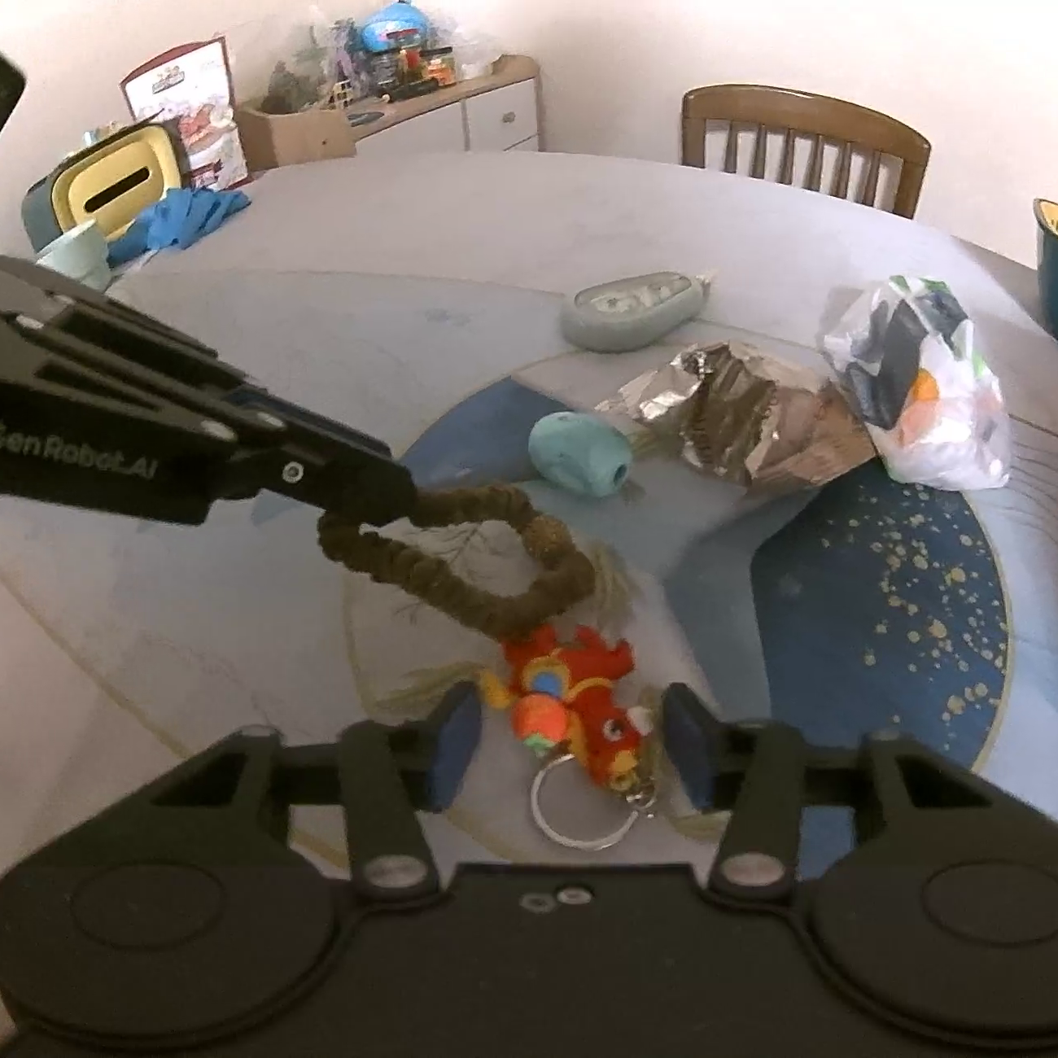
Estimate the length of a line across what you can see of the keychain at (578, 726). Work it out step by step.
True size ≈ 6.3 cm
Opposite edges: (537, 628), (625, 835)
Size in the image = √((625 - 537)² + (835 - 628)²) = 225 px
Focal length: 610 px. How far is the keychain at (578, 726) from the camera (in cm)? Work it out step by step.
Depth = focal length · true size / size in the image = 610 · 6.3 / 225 = 17.1 cm
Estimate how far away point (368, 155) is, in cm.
66.3
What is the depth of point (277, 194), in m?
0.545
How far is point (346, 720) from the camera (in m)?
0.173
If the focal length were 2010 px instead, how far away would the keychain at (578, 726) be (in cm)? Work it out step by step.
Depth = focal length · true size / size in the image = 2010 · 6.3 / 225 = 56.3 cm
